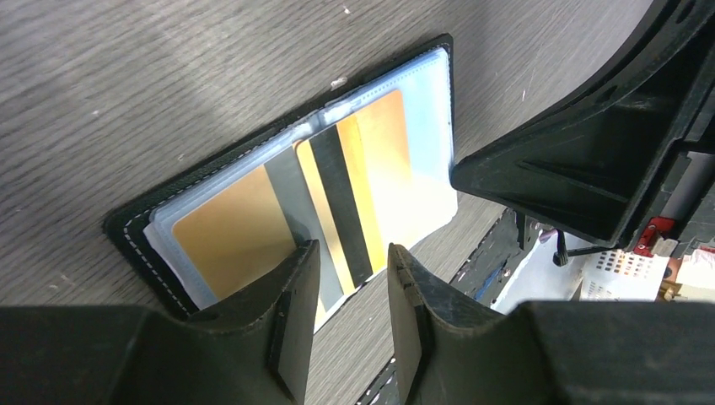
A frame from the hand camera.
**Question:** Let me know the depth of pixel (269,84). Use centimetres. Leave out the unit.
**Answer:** 11.9

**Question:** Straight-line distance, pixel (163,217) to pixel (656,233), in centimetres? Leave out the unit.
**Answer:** 18.3

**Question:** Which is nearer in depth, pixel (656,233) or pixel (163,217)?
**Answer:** pixel (163,217)

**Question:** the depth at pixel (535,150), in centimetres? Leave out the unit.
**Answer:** 16.7

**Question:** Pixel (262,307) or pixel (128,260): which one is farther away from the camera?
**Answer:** pixel (128,260)

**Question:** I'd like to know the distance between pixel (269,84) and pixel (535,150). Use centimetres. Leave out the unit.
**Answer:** 12.2

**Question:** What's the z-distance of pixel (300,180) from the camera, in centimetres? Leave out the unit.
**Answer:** 13.4

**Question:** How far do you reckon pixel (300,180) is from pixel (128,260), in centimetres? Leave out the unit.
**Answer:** 6.0

